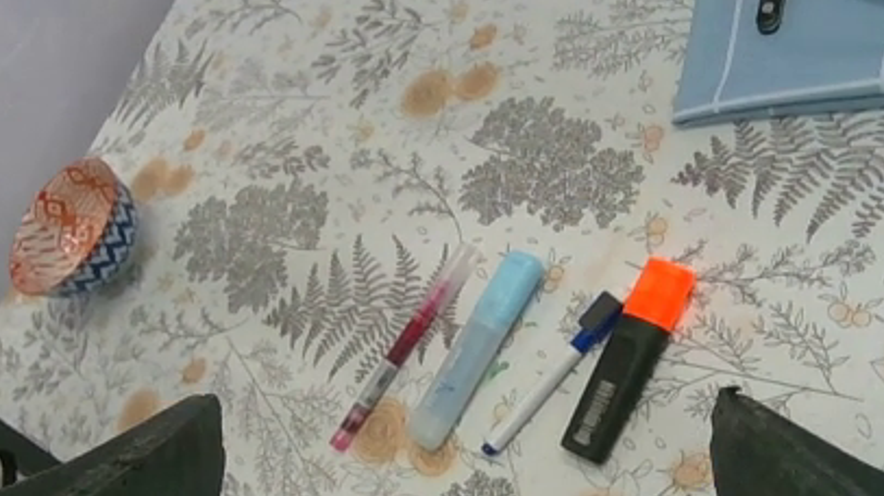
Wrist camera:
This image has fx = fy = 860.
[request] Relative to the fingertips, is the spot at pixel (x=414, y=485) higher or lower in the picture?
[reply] Lower.
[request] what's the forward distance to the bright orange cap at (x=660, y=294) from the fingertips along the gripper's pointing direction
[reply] 19.2 cm.
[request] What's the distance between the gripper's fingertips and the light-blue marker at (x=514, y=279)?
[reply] 31.7 cm.
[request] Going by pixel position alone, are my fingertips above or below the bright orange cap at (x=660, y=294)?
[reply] Below.
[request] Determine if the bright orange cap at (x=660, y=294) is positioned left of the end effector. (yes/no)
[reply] No.
